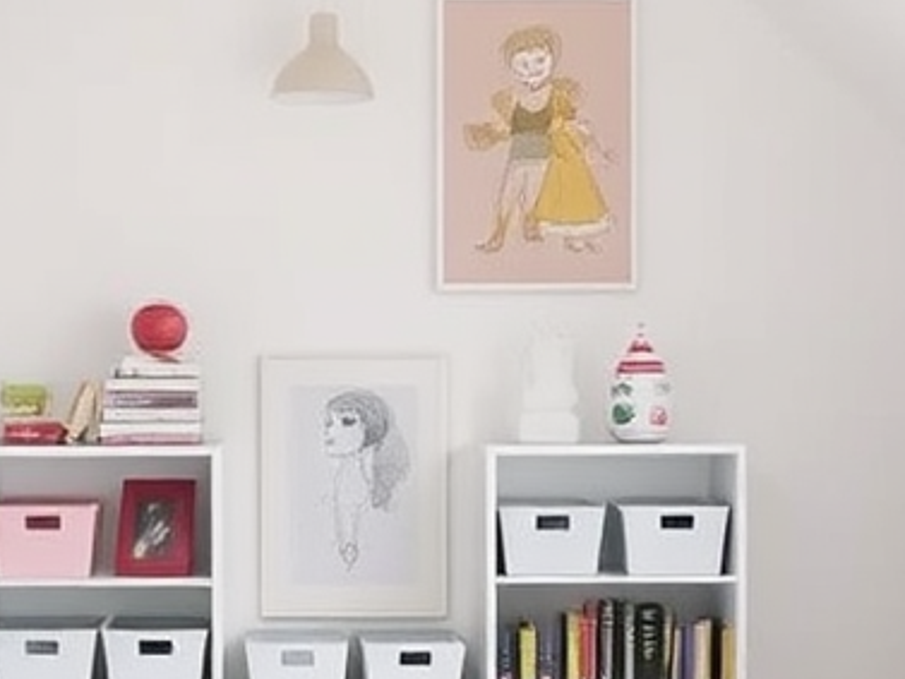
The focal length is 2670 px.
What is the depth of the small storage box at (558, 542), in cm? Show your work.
Opposite edges: (497, 542), (603, 542)
Actual span ≈ 25.7 cm
Span in the image = 603 - 497 = 106 px
Distance = focal length × actual span / span in the image = 2670 × 25.7 / 106 = 647.3 cm
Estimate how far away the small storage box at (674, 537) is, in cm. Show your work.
Opposite edges: (620, 542), (728, 542)
Actual span ≈ 26.1 cm
Span in the image = 728 - 620 = 108 px
Distance = focal length × actual span / span in the image = 2670 × 26.1 / 108 = 645.2 cm
